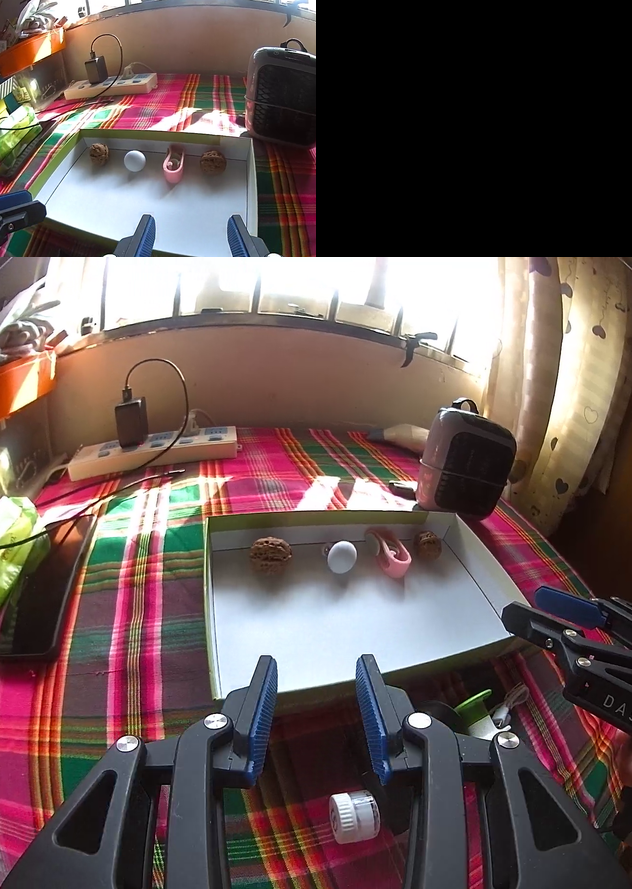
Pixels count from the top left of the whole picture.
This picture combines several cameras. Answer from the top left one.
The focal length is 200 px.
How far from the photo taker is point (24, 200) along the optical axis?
159 mm

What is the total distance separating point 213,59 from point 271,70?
0.344 meters

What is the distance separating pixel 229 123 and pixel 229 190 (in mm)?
137

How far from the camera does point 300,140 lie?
0.713ft

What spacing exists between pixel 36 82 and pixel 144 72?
339mm

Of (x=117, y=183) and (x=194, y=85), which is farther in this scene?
(x=194, y=85)

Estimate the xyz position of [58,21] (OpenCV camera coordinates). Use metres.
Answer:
(-0.322, -0.353, 0.521)

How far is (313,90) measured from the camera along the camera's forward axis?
0.602 ft

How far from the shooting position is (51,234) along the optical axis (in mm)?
183

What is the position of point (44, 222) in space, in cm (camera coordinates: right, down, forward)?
(-12.6, 9.0, 17.4)

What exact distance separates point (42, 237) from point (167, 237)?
14.7 cm

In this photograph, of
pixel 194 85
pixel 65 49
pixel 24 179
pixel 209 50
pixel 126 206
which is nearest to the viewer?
pixel 126 206

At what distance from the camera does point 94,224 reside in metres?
0.188

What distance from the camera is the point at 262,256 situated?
0.064m

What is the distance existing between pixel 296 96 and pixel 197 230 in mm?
191

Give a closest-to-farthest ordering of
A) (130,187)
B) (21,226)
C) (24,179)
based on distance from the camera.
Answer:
(21,226) < (130,187) < (24,179)

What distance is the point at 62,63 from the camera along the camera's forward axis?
0.629 meters

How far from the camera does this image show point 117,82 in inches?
18.88

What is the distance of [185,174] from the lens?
0.227m

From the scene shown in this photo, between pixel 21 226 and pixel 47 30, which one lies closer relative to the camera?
pixel 21 226

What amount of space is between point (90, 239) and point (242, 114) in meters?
0.293

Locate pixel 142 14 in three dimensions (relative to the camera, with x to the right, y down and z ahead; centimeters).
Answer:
(-5.5, -33.3, 52.0)

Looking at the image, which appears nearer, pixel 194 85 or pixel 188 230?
pixel 188 230
